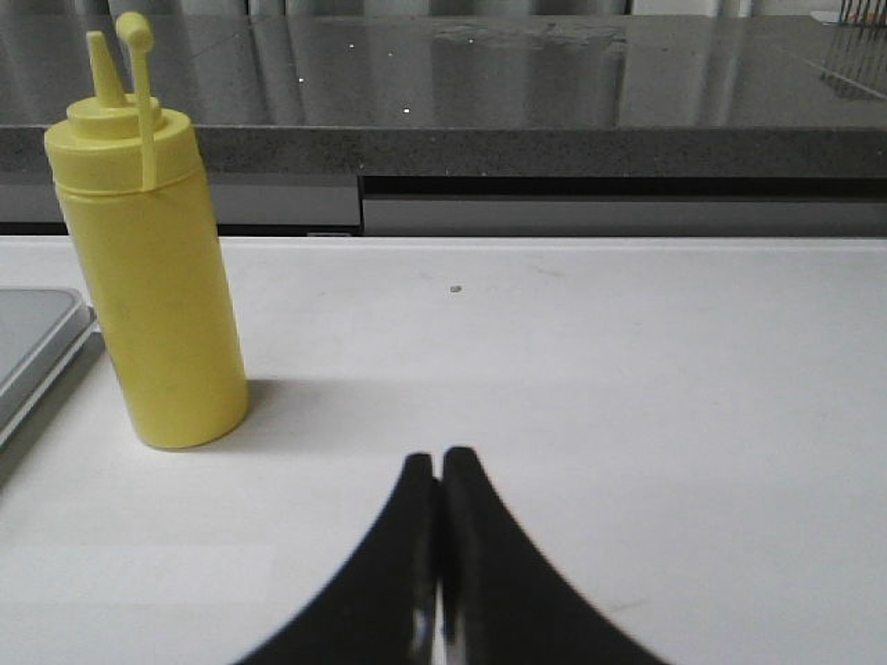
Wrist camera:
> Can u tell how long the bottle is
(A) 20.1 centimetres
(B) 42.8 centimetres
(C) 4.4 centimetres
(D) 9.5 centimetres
A
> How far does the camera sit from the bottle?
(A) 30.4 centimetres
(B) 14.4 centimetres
A
